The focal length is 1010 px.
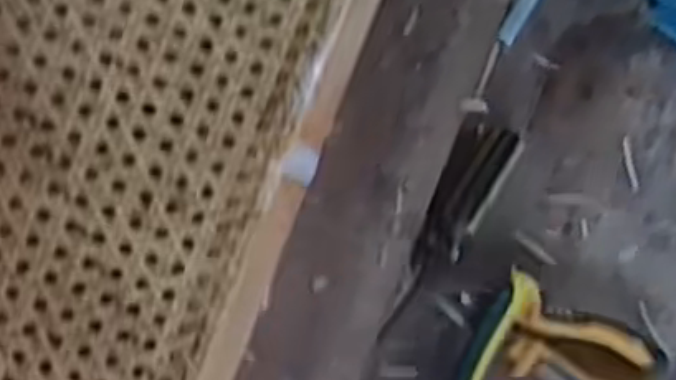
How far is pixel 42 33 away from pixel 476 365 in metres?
0.313

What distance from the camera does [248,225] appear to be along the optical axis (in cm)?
50.2

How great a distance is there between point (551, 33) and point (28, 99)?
1.100 ft

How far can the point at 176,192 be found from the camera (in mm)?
491

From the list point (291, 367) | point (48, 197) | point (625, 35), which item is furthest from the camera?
point (625, 35)

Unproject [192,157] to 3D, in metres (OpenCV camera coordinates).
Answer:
(-0.071, -0.016, 0.494)

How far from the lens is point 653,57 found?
2.199 ft

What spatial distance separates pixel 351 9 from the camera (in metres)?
0.515

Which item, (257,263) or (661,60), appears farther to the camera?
(661,60)

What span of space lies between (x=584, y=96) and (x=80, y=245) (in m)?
0.345

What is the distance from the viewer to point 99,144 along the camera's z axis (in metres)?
0.479

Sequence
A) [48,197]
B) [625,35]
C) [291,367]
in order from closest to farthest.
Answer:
[48,197], [291,367], [625,35]

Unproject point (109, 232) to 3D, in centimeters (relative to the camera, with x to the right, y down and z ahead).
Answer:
(-11.0, 2.0, 48.0)

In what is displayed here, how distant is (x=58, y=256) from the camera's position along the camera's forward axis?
0.473 m

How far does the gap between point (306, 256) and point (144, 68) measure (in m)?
0.129

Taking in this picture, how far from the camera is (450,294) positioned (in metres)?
0.614

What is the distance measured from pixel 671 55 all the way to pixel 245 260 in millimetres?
325

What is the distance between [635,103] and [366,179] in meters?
0.223

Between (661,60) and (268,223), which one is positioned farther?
(661,60)

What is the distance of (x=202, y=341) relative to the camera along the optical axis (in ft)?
1.614

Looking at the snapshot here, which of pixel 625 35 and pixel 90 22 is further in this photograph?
pixel 625 35

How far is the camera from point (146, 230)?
48.6 centimetres

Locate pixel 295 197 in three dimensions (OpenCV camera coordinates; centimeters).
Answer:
(-2.2, 0.4, 50.2)
